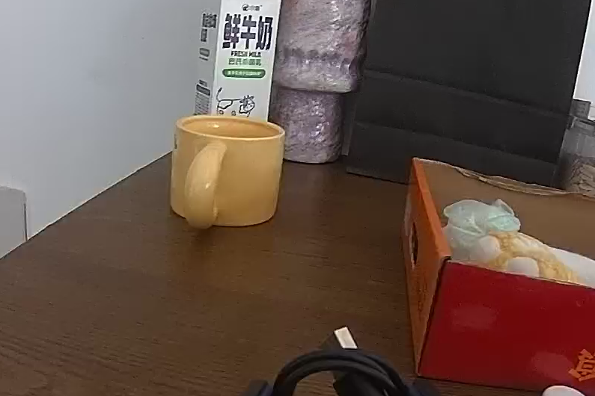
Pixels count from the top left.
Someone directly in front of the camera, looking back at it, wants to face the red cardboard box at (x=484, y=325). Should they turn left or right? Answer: left
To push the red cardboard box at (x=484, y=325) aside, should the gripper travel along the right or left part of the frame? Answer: right
